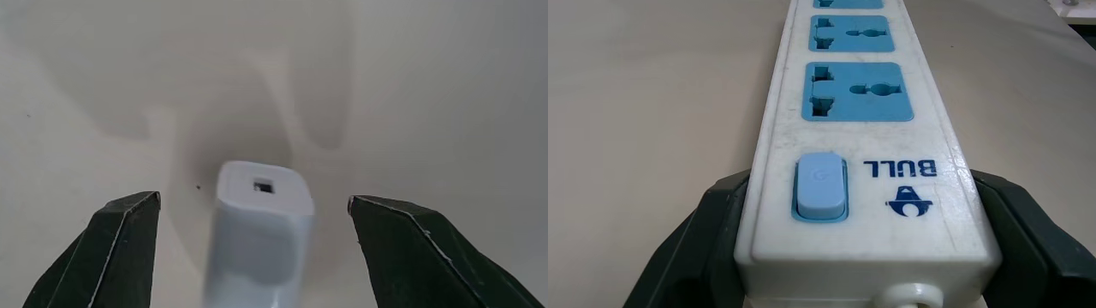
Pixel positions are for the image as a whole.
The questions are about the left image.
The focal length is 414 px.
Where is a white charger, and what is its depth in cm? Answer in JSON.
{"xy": [254, 265], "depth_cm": 9.5}
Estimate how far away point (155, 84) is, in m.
0.12
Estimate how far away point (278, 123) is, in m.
0.12
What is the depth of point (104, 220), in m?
0.08
